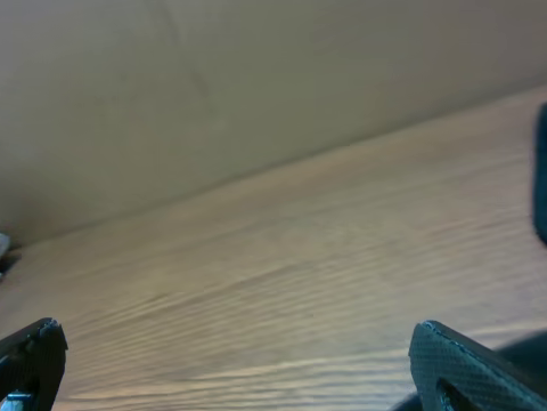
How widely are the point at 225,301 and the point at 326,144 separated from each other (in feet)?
1.079

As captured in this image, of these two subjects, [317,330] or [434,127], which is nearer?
[317,330]

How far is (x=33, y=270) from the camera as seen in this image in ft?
2.023

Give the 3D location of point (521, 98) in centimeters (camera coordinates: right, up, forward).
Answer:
(34.4, 14.9, 54.7)

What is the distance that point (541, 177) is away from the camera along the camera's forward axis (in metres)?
0.382

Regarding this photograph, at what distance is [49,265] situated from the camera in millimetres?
613

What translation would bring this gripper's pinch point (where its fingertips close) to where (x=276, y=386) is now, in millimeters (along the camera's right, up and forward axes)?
(11, -106, 193)

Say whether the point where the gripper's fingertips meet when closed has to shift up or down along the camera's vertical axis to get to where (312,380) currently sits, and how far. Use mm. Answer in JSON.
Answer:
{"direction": "down", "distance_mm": 97}

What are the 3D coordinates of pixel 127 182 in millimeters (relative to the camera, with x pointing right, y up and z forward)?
(-263, 42, 639)

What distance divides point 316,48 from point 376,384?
430 millimetres

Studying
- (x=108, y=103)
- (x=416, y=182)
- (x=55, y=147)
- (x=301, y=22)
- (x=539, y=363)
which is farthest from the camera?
(x=55, y=147)

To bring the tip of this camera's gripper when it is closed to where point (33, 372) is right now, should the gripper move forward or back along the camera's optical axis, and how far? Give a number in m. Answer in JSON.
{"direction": "back", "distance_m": 0.018}

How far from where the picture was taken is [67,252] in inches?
24.76

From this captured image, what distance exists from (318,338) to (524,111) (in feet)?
1.391

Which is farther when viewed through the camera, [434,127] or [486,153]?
[434,127]

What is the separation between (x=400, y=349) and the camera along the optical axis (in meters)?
0.282

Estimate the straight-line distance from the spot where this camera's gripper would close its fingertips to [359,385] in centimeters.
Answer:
21.0

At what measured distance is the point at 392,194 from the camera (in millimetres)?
453

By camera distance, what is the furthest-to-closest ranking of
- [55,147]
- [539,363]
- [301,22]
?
[55,147]
[301,22]
[539,363]

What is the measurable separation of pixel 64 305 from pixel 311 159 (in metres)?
0.430

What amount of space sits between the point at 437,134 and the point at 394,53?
128 mm

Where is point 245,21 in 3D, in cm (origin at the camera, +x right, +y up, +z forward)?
(-3.9, 24.9, 49.6)

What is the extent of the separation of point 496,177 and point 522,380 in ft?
1.335

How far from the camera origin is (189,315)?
388mm

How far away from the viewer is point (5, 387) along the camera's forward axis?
0.220 ft

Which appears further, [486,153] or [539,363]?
[486,153]

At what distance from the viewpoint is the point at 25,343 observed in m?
0.074
